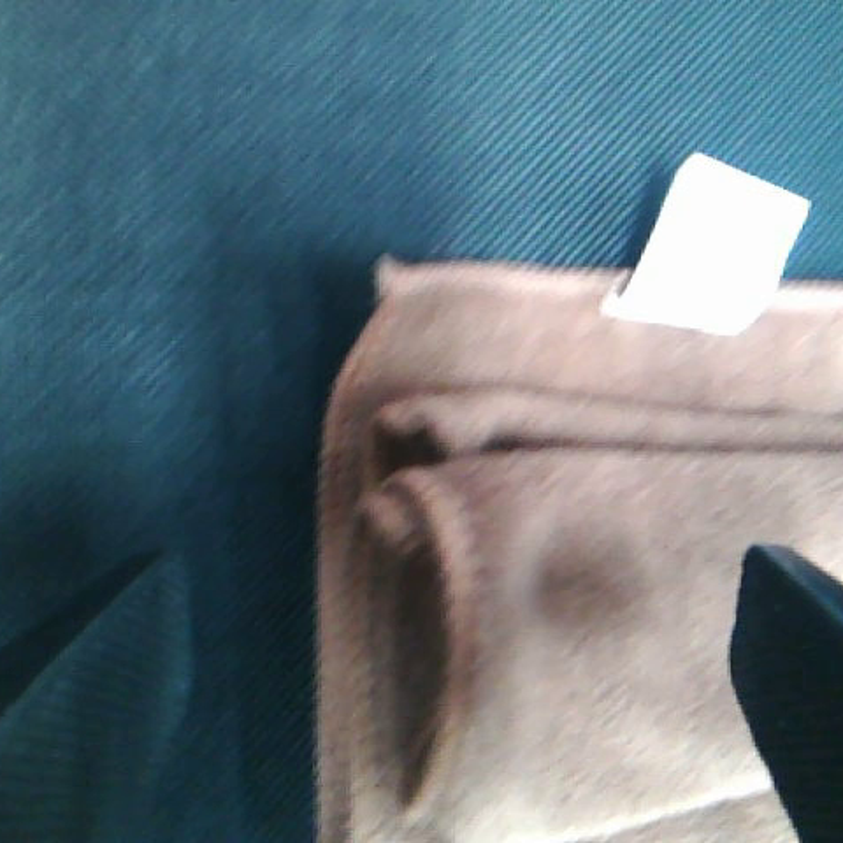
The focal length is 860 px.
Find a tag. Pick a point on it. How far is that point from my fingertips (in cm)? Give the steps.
Where the fingertips would meet: at (461, 610), depth ≈ 12.1 cm
Tag: at (705, 276), depth ≈ 16.3 cm
Ahead = object depth − fingertip depth = 16.3 − 12.1 = 4.2 cm
Right of the fingertips ≈ 4.6 cm
Down from the fingertips ≈ -5.2 cm
Straight-line distance = √(ahead² + right² + down²) = √(4.2² + 4.6² + (-5.2)²) = 8.1 cm
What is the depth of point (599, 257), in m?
0.162
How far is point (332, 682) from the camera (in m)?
0.140
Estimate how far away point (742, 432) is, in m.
0.165
